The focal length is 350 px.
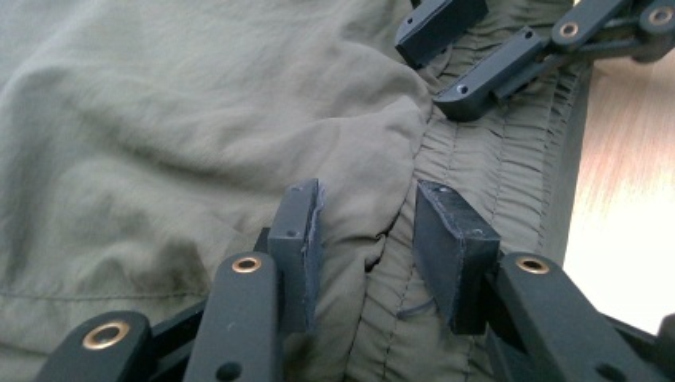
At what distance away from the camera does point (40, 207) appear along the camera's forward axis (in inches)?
4.41

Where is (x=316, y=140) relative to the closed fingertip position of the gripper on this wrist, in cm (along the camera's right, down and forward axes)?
(-1.7, -2.5, 1.0)

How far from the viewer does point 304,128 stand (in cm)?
12.6

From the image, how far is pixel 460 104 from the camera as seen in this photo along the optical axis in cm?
13.2

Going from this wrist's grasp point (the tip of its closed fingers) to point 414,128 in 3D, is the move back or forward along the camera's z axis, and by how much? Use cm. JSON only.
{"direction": "forward", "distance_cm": 2.3}

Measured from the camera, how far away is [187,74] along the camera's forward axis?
0.154m

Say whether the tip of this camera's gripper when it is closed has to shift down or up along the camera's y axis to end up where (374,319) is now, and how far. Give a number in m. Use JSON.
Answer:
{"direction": "down", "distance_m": 0.028}

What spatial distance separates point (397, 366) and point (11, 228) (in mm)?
124

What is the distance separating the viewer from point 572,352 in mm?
49

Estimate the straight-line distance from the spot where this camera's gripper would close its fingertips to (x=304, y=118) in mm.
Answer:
53

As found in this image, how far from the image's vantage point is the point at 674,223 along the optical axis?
164 millimetres

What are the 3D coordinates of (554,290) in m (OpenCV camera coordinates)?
(0.038, 0.017, 0.060)

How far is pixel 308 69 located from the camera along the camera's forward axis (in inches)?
6.14

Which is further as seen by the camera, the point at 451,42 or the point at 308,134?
the point at 451,42

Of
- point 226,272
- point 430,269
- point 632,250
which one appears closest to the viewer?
point 226,272

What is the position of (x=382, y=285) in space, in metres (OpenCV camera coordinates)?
(0.012, 0.026, 0.094)

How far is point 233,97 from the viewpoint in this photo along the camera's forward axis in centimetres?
14.9

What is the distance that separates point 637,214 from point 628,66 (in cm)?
10.7

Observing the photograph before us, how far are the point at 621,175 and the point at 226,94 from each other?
0.196 metres

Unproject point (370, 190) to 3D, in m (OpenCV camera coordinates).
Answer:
(0.010, 0.000, 0.107)

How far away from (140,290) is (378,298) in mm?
68

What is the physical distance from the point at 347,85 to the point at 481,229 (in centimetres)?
9.8

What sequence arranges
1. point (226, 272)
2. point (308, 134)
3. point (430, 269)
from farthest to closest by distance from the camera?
point (308, 134) > point (430, 269) > point (226, 272)

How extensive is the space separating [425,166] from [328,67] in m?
0.068

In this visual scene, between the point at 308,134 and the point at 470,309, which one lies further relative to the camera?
the point at 308,134

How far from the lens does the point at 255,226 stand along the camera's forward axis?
0.106m
